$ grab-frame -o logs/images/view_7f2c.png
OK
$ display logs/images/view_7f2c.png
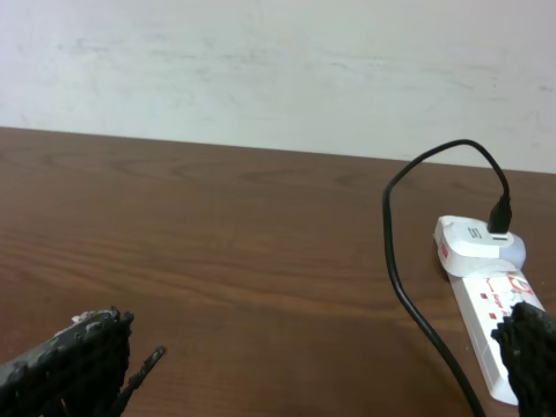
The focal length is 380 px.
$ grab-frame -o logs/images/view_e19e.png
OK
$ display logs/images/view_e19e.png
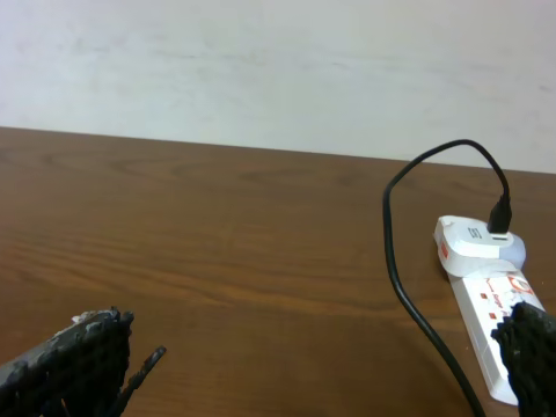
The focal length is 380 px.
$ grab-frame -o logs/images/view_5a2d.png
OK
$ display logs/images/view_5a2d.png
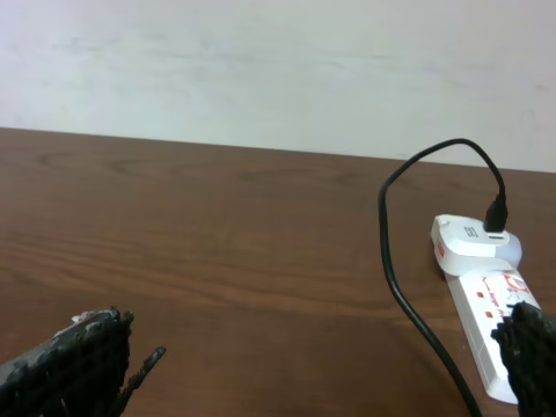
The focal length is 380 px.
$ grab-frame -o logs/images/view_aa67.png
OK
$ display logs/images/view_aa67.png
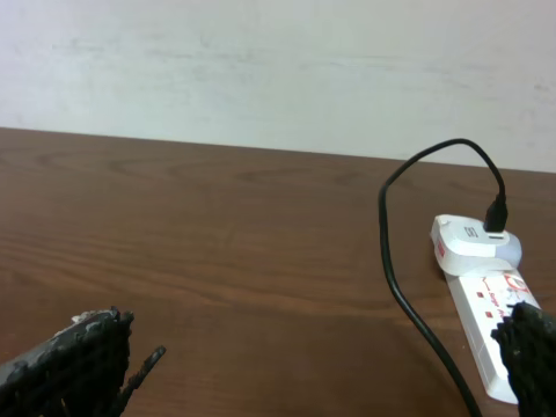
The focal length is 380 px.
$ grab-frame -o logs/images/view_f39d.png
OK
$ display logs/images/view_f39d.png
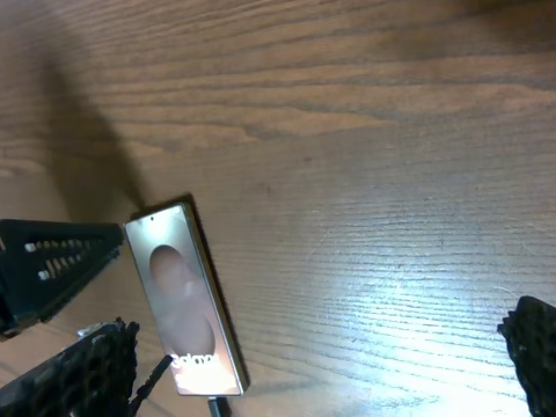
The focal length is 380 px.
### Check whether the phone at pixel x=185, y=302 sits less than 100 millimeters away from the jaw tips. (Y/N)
N

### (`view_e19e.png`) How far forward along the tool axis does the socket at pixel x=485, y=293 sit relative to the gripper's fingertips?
186 millimeters

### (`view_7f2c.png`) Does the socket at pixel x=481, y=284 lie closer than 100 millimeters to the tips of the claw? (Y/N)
N

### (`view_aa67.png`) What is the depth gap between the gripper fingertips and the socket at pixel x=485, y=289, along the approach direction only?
189 millimeters

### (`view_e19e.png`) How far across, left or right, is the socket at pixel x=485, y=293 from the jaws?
Right 149 millimeters

